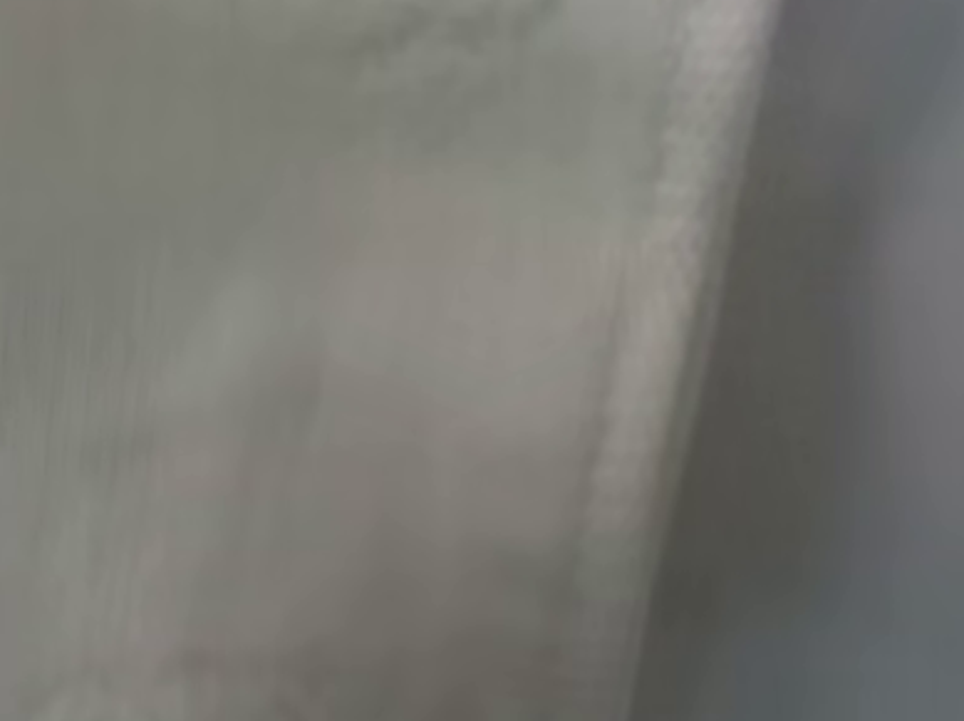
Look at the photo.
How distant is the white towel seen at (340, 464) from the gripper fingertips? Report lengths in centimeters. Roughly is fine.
It measures 4 centimeters.
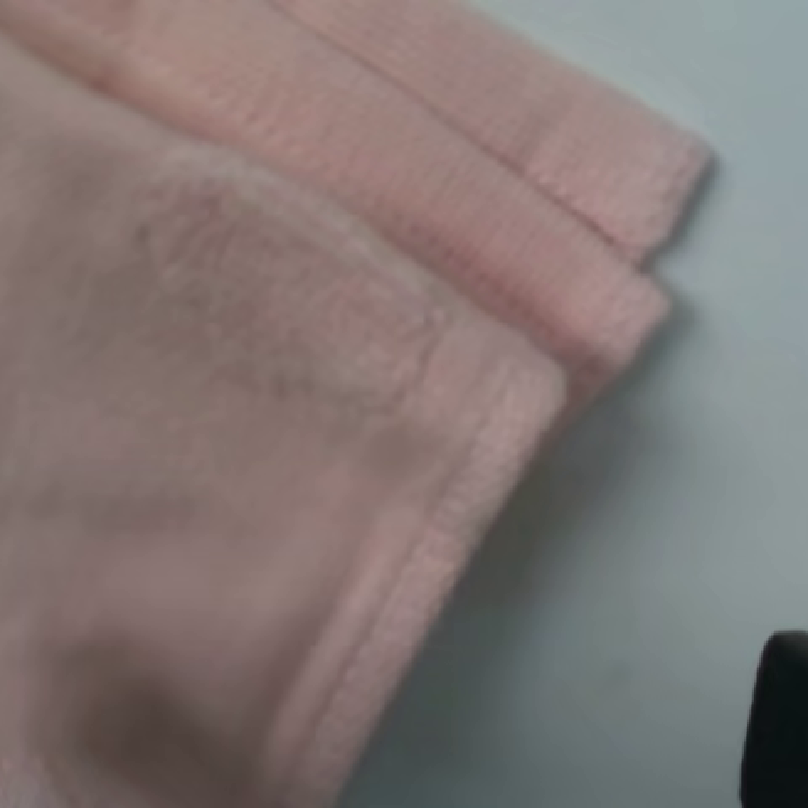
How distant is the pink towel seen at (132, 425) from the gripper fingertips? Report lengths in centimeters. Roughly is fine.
It measures 4 centimeters.
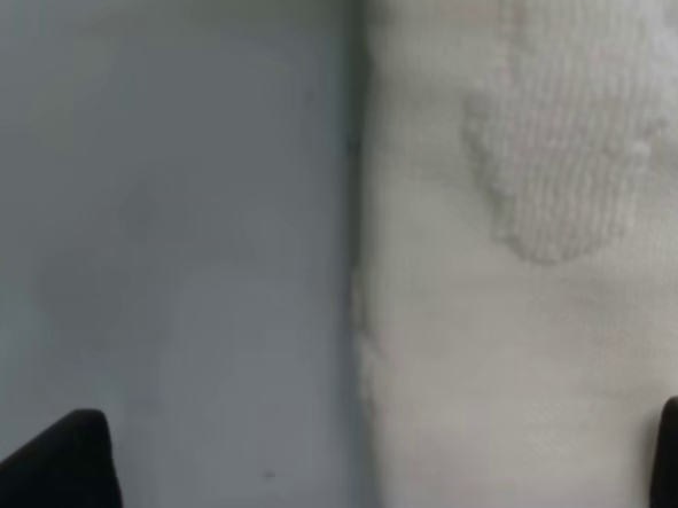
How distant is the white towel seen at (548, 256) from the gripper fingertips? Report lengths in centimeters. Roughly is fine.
It measures 4 centimeters.
